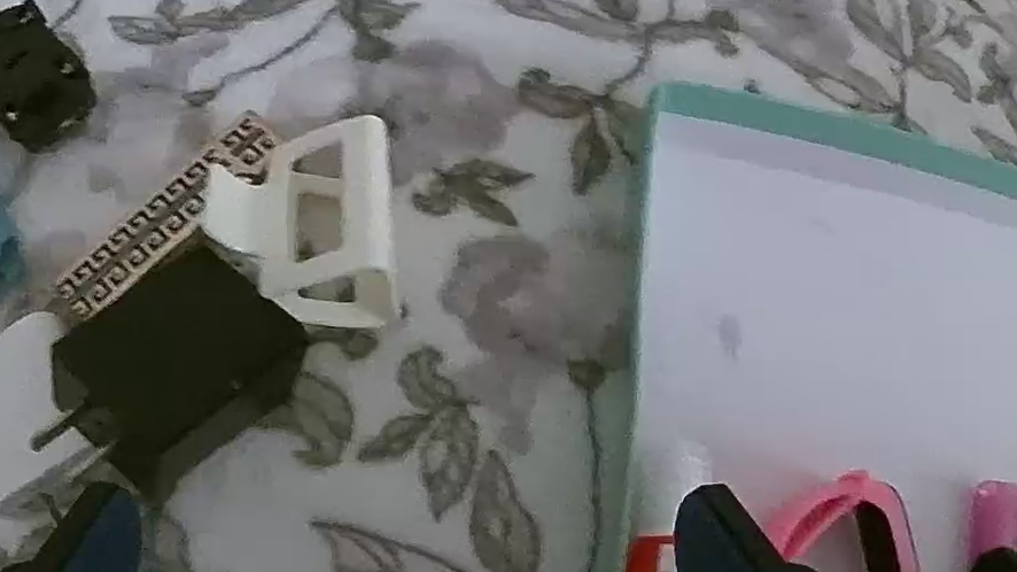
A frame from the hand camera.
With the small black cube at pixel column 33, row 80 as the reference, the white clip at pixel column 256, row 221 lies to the right in the picture.
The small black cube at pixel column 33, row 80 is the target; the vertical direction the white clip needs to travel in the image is up.
